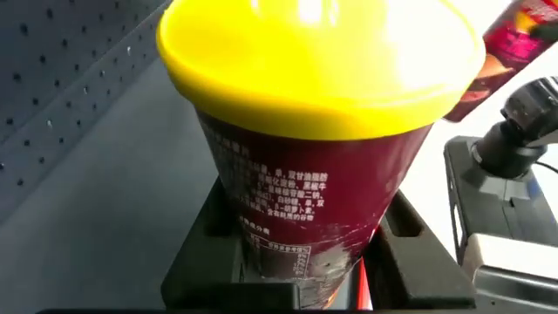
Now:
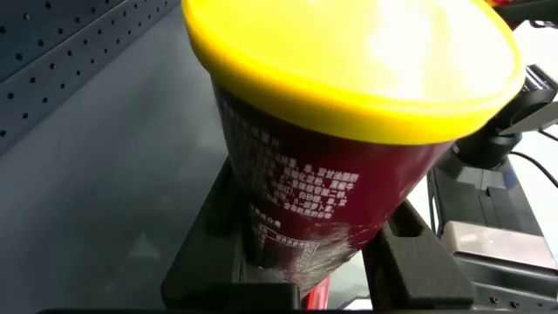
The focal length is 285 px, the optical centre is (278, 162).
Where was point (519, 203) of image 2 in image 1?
[543, 214]
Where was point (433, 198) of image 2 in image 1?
[455, 208]
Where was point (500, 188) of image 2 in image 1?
[524, 199]
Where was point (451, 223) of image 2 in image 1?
[475, 236]
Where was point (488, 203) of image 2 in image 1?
[512, 214]
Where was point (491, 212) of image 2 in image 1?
[515, 223]
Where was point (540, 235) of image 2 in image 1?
out of view
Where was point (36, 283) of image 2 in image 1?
out of view
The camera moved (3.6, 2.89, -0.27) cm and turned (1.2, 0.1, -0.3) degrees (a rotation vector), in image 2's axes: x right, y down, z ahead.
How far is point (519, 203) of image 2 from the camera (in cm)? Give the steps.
Same point in image 1: (543, 214)
Lens distortion: small
With the camera's turn undone = (543, 214) rotated by (-1.2, -0.1, 0.3) degrees = (543, 221)
Parallax in x = 543 - 519 = 24 px
Pixels from centre = 543 - 278 = 265 px
Depth = (focal length · move right - pixels from centre · move ahead) / parallax = (285 · 3.6 - 265 · (-0.27)) / 24 = (1026 - (-71.55)) / 24 = 1097.55 / 24 = 45.7 cm
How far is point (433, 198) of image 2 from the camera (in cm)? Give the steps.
Same point in image 1: (455, 208)
Lens distortion: small
With the camera's turn undone = (455, 208) rotated by (-1.2, -0.1, 0.3) degrees = (455, 215)
Parallax in x = 455 - 433 = 22 px
Pixels from centre = 455 - 278 = 177 px
Depth = (focal length · move right - pixels from centre · move ahead) / parallax = (285 · 3.6 - 177 · (-0.27)) / 22 = (1026 - (-47.79)) / 22 = 1073.79 / 22 = 48.8 cm
